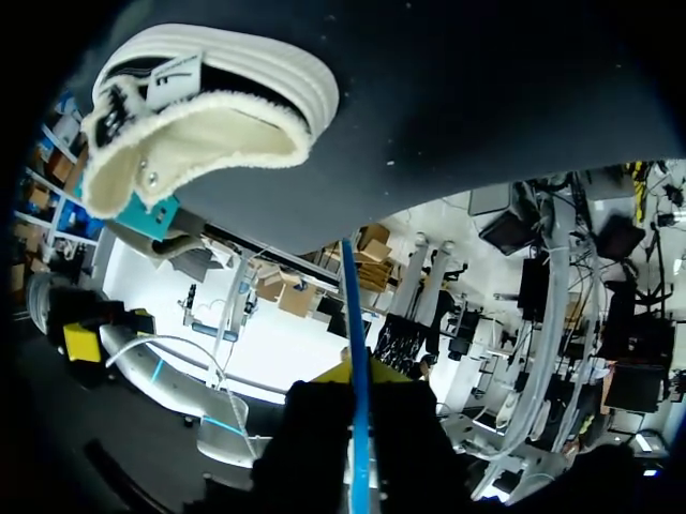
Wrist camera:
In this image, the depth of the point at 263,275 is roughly 1.52 meters.
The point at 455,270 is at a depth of 2.23 meters.
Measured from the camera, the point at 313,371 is 3.26 meters away.
